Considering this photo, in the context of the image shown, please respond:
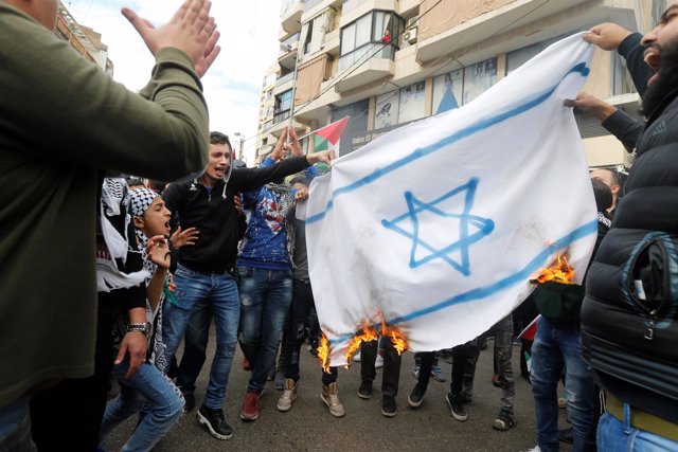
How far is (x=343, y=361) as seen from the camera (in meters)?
2.22

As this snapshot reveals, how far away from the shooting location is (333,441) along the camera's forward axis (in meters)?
2.96

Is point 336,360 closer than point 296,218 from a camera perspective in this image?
Yes

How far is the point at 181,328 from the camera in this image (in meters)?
2.99

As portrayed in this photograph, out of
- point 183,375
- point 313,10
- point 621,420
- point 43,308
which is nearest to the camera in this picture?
point 43,308

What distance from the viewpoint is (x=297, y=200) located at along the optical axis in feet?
12.0

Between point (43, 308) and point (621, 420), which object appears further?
point (621, 420)

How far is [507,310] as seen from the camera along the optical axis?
184 cm

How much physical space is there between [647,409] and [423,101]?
15702mm

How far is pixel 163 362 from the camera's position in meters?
2.38

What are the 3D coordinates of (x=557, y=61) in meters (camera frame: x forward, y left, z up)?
(2.07, -1.12, 0.84)

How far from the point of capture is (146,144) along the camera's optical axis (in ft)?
2.68

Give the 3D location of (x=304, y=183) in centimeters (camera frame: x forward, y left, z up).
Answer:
(424, 36, 44)

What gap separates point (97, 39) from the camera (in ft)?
118

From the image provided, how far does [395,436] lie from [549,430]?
3.56ft

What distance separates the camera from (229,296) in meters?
3.10

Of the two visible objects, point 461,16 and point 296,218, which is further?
point 461,16

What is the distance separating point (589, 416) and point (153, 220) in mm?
2767

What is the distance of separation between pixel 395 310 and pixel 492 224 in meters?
0.67

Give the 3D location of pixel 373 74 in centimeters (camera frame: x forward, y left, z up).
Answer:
(1688, -144, 632)

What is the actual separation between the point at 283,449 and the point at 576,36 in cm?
308

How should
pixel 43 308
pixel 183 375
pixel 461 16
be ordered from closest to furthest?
pixel 43 308, pixel 183 375, pixel 461 16

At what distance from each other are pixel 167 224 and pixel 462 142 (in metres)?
1.82
